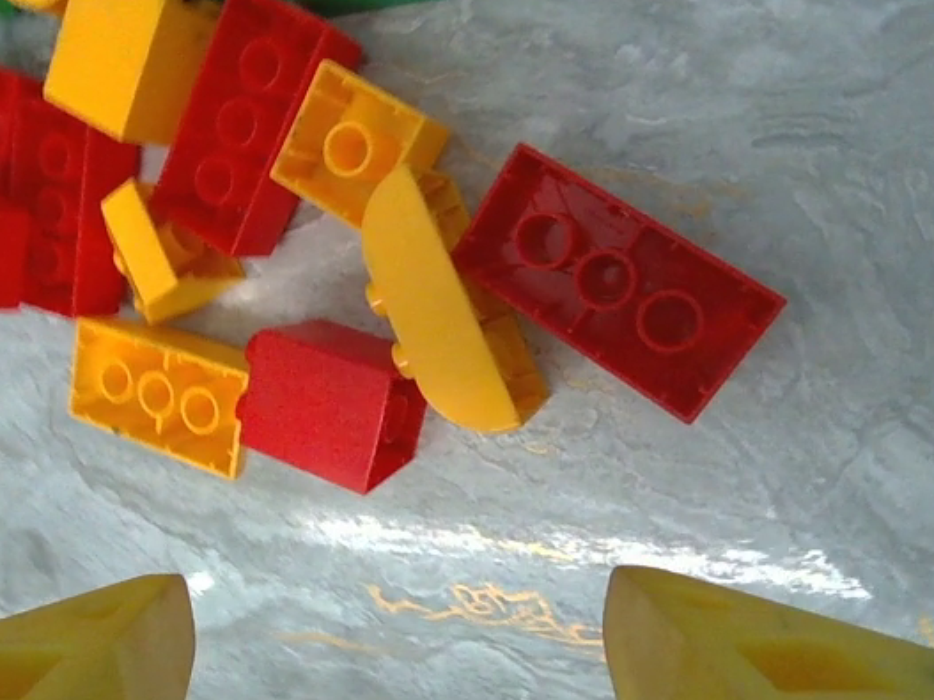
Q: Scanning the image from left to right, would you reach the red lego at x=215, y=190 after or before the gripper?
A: before
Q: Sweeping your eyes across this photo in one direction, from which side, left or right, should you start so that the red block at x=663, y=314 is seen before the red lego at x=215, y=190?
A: right
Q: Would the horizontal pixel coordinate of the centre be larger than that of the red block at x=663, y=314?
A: no
